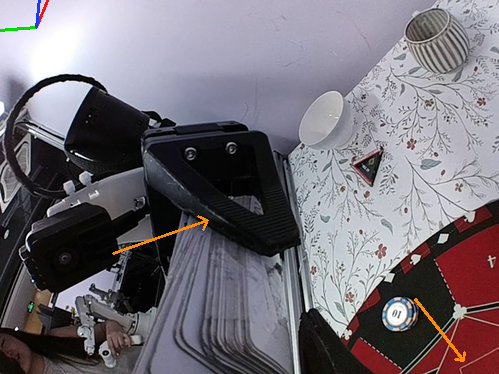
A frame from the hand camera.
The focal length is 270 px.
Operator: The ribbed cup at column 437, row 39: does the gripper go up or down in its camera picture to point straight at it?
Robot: up
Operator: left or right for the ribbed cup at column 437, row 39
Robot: right
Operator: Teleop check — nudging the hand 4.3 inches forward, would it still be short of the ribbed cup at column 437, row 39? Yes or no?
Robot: yes
